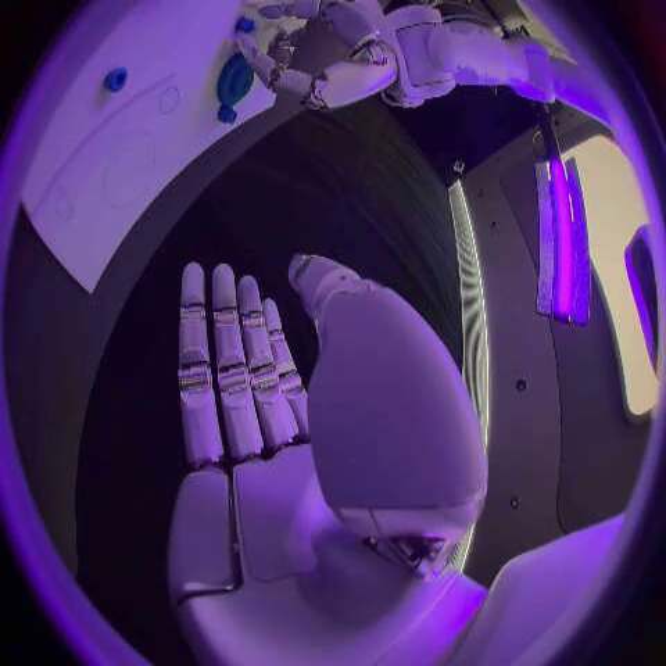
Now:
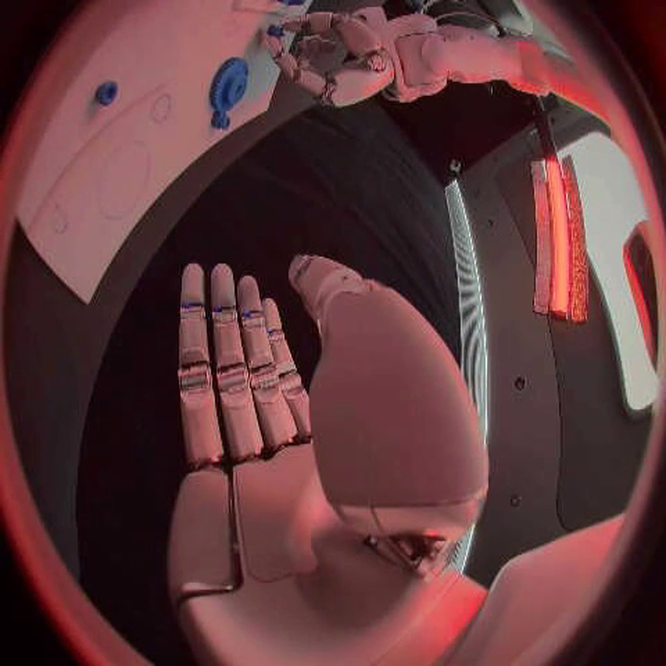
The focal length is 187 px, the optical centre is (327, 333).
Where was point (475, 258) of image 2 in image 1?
[477, 259]
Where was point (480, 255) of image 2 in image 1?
[483, 257]
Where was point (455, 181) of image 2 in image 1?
[458, 181]
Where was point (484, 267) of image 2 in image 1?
[487, 268]
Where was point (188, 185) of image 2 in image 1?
[193, 180]
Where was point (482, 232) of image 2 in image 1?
[484, 233]
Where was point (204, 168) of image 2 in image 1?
[209, 163]
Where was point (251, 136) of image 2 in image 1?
[257, 133]
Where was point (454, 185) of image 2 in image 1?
[457, 185]
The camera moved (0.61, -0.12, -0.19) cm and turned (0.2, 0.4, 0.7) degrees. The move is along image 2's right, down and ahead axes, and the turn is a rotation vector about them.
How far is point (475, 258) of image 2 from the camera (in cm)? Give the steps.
Match in image 1: (477, 259)
Lens distortion: too large to triangulate
Estimated depth ≈ 175.9 cm
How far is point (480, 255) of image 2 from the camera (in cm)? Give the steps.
Match in image 1: (483, 257)
Lens distortion: too large to triangulate
Estimated depth ≈ 169.7 cm
